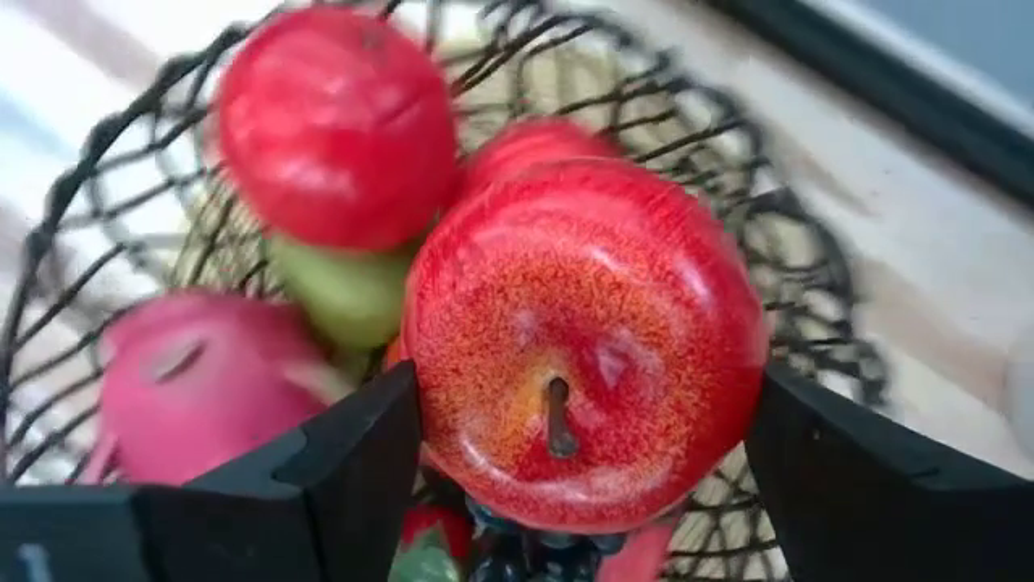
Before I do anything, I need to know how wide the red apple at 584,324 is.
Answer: 0.068 m
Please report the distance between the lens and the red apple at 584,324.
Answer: 0.088 m
